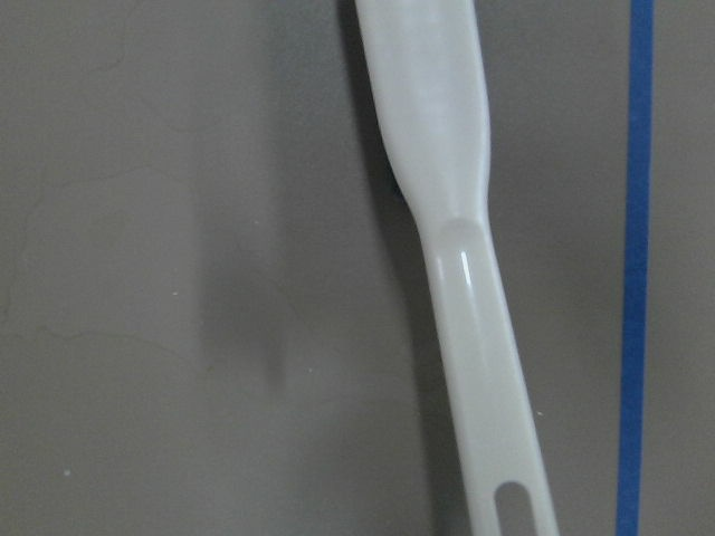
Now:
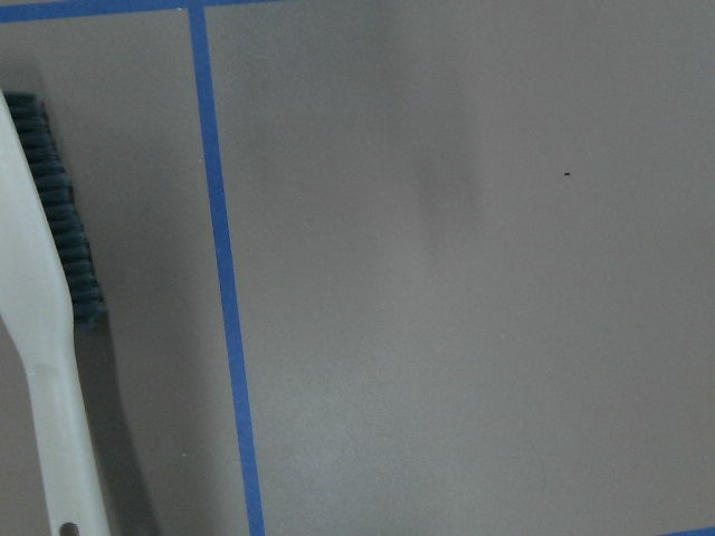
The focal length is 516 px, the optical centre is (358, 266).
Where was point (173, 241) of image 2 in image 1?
[569, 97]
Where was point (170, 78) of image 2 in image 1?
out of view
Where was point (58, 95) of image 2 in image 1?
out of view
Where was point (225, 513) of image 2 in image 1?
[585, 505]
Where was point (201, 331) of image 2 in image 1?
[590, 232]
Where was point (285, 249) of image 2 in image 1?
out of view
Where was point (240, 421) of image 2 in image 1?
[627, 373]
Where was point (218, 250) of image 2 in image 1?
[631, 117]
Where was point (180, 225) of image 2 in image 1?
[582, 74]
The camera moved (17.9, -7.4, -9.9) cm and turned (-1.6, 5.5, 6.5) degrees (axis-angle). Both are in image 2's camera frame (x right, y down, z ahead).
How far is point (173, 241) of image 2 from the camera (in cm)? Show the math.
Same point in image 1: (569, 97)
Lens distortion: small
Corrected for the turn = (569, 97) rotated by (1.6, -5.5, -6.5) degrees = (495, 67)
Shift in x = 495 − 173 = 322 px
Pixels from centre = 495 − 358 = 137 px
Depth = (focal length × move right − pixels from centre × move ahead) / shift = (516 × 17.9 − 137 × (-9.9)) / 322 = (9236.4 − (-1356.3)) / 322 = 10592.7 / 322 = 32.9 cm
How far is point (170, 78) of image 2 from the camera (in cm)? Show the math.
Same point in image 1: out of view, so can't triangulate
Estimated depth ≈ 32.4 cm
